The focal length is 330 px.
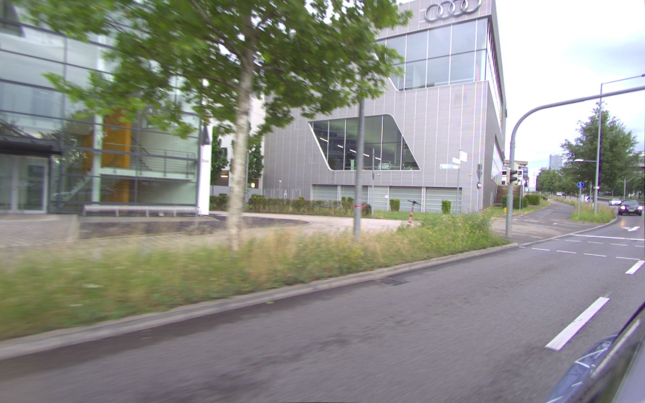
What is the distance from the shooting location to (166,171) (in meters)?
19.0

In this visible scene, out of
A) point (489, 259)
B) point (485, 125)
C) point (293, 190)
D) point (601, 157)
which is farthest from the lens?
point (293, 190)

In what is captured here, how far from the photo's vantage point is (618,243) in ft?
40.9

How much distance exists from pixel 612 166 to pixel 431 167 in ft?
51.5

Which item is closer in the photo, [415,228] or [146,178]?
[415,228]

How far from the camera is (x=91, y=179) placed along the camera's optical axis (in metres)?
15.1

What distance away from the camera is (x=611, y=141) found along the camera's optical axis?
105 feet

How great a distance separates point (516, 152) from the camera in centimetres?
1361

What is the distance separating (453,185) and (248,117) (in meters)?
33.5

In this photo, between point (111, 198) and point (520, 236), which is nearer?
point (520, 236)

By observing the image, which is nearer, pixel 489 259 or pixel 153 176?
pixel 489 259

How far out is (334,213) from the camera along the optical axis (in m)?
21.5

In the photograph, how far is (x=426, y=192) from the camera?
37.4m

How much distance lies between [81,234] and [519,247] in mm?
13532

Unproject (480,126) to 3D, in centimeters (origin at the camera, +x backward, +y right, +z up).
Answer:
(-3448, 1683, 704)

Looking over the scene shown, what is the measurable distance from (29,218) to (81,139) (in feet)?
41.3

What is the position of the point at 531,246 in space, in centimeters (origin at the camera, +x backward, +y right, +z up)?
(-1143, 731, -161)

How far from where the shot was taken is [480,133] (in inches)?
1357

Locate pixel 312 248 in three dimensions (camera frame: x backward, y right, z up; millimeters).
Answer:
(-7333, -131, -1062)

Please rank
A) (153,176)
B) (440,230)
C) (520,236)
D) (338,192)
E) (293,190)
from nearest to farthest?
(440,230), (520,236), (153,176), (338,192), (293,190)

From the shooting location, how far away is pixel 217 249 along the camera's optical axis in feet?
19.8

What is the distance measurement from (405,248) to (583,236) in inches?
466

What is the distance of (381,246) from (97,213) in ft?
44.6
